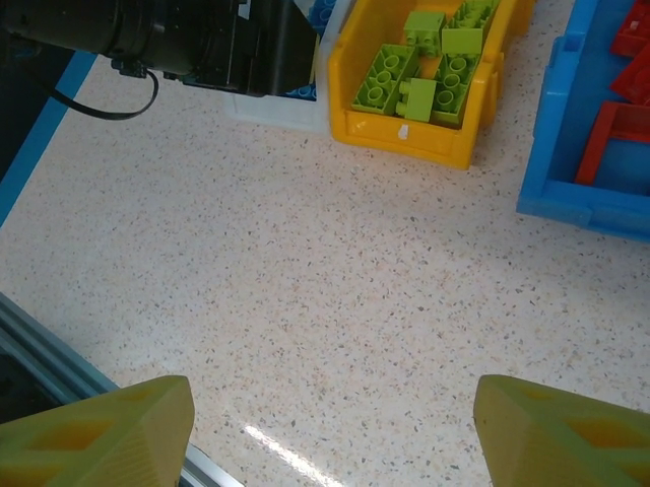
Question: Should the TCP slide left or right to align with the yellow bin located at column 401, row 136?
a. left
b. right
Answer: b

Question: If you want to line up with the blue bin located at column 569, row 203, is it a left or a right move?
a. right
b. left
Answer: a

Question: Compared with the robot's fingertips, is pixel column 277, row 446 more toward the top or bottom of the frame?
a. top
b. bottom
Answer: b

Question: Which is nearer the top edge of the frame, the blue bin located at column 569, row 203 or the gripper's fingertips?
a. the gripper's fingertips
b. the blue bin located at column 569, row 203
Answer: b

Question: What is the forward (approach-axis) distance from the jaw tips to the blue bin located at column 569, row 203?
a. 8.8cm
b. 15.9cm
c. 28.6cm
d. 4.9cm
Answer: b

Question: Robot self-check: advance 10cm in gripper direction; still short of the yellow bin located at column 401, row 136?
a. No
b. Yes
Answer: b

